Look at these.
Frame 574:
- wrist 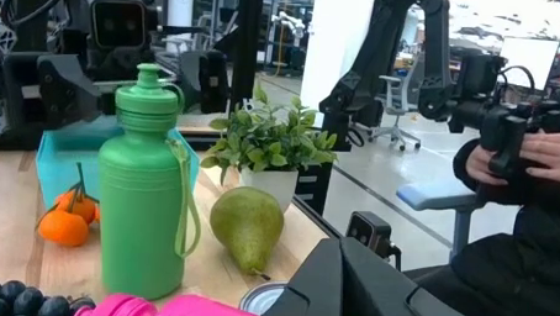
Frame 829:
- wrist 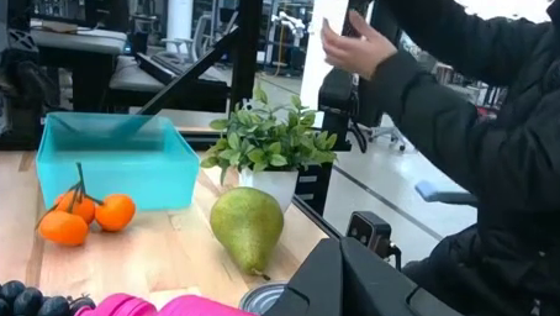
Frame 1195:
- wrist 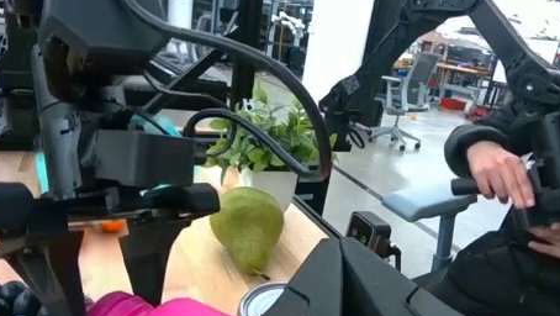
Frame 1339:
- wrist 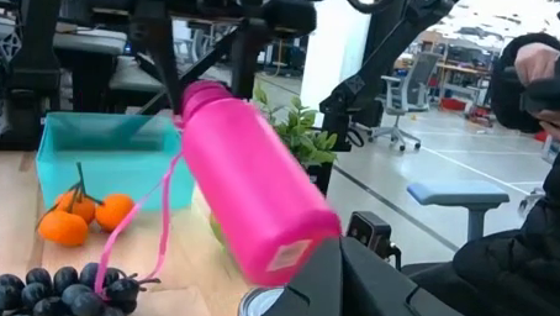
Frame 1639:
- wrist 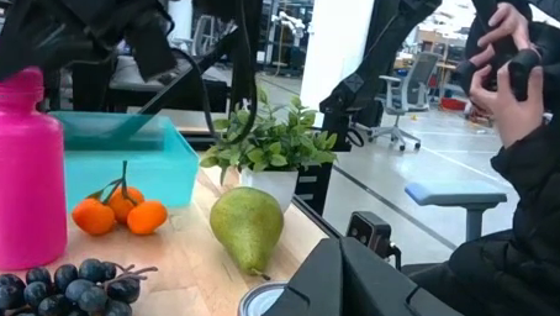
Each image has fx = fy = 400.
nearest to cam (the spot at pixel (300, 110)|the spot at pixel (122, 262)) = spot at pixel (122, 262)
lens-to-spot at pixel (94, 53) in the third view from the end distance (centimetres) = 23.1
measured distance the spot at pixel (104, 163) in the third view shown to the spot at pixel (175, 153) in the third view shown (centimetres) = 4.5
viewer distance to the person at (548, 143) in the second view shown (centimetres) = 44.0
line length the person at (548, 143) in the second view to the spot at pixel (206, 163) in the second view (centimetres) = 41.1
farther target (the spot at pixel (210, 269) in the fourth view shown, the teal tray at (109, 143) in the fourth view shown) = teal tray at (109, 143) in the fourth view shown
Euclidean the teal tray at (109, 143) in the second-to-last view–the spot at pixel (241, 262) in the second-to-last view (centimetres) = 52.5
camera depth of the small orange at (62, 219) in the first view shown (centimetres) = 40.3
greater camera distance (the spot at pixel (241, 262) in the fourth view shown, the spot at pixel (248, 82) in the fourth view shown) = spot at pixel (248, 82) in the fourth view shown
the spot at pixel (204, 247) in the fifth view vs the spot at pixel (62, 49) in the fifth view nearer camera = spot at pixel (62, 49) in the fifth view
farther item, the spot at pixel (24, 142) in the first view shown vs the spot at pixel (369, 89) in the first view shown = spot at pixel (369, 89) in the first view shown
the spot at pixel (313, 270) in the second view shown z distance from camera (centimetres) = 8.1
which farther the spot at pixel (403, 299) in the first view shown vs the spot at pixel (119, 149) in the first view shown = spot at pixel (119, 149) in the first view shown
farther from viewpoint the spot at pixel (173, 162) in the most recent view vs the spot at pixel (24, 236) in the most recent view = spot at pixel (173, 162) in the most recent view
